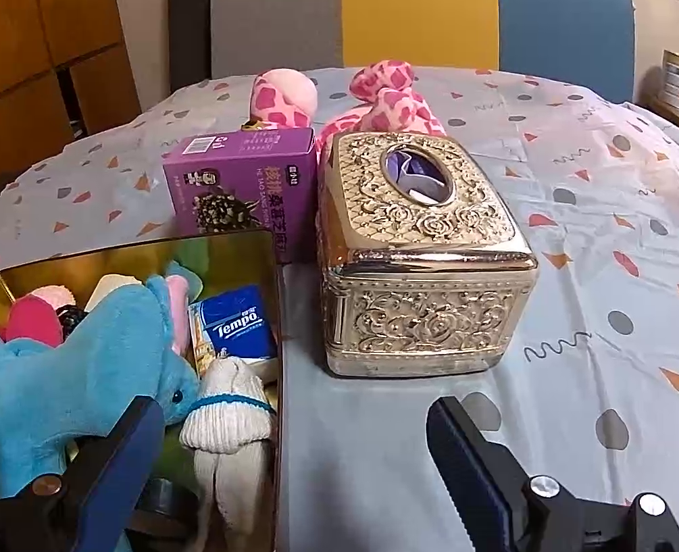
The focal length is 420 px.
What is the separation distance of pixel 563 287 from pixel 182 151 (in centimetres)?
34.5

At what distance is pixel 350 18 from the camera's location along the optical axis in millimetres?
864

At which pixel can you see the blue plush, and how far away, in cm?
[54, 382], 13.8 cm

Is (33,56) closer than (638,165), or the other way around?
(638,165)

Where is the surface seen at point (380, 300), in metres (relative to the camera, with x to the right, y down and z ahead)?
(0.021, 0.013, 0.215)

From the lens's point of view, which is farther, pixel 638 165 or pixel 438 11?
pixel 438 11

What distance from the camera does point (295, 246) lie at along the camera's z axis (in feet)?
1.130

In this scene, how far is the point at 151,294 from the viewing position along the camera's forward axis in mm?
167

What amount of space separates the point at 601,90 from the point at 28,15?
1.551 metres

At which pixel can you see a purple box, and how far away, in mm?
[236, 186], 310 mm

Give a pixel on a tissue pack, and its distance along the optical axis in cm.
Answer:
(236, 328), 25.9 cm

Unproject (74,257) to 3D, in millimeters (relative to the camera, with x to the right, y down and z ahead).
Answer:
(-225, -17, 303)

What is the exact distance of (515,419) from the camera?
23.5cm

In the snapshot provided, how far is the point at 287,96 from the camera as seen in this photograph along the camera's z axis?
38.3 cm

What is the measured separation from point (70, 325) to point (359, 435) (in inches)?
7.51

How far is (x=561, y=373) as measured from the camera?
0.262 m

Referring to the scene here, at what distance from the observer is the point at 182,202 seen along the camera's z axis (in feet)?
1.046

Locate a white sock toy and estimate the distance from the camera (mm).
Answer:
(230, 416), 188 mm

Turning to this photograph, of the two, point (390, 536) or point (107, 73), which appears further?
point (107, 73)

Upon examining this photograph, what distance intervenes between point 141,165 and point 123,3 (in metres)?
1.136

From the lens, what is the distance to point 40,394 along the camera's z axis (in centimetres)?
13.8

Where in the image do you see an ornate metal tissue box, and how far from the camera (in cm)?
(419, 254), 20.4 cm
